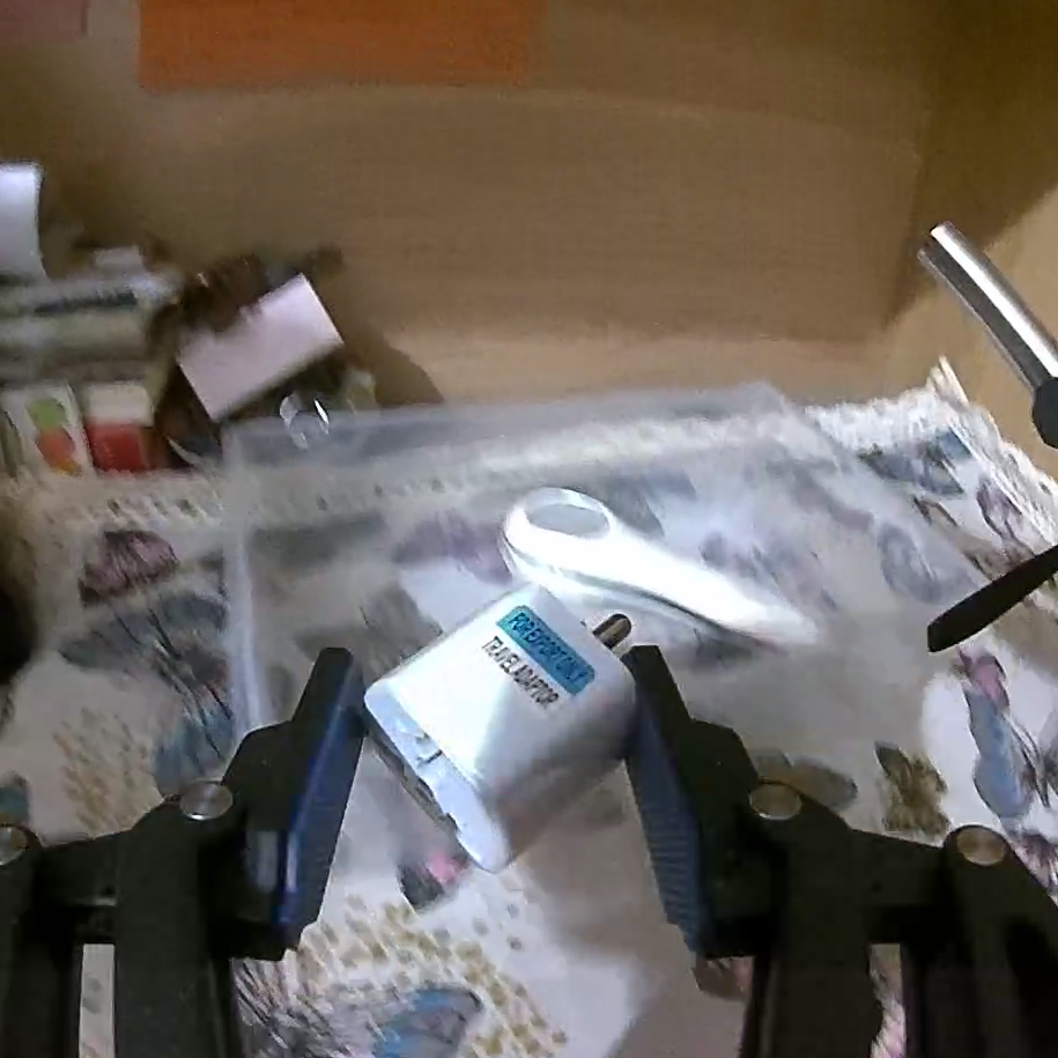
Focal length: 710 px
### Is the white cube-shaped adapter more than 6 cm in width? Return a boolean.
False

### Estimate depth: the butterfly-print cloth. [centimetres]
Approximately 15 cm.

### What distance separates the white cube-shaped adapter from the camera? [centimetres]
Approximately 9 cm.

